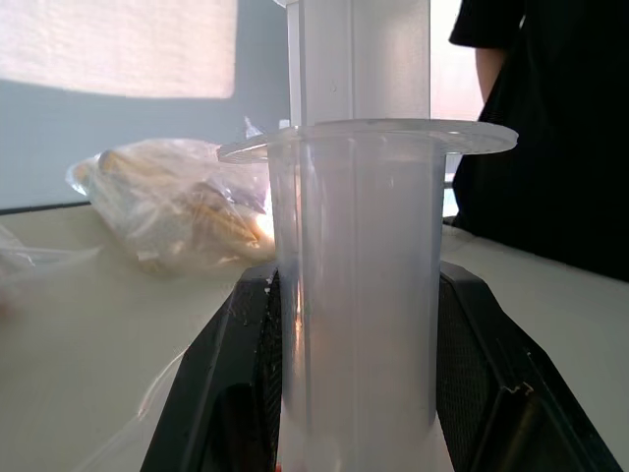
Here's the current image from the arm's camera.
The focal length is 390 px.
Find the depth of the spot at x=333, y=78. Roughly is fine.
Answer: 3 in
Does the syringe at x=359, y=286 or the spot at x=112, y=59 sit farther from the camera?
Answer: The spot at x=112, y=59
What's the camera depth reading for the spot at x=263, y=154? Roughly is fine.
Answer: 3 in
Tell me whether the spot at x=271, y=278 is closer to the camera than the spot at x=524, y=16. (Y/N)
Answer: Y
Checking: how far is the spot at x=339, y=152 from my camera right now? Roughly is fine.
Answer: 3 in
Less than 1.4 in from the camera: is that where the spot at x=344, y=364 is? (Y/N)
Answer: N
Quick check: how far is the syringe at x=359, y=286 from the spot at x=524, y=16? Roughly is fine.
Answer: 24 in
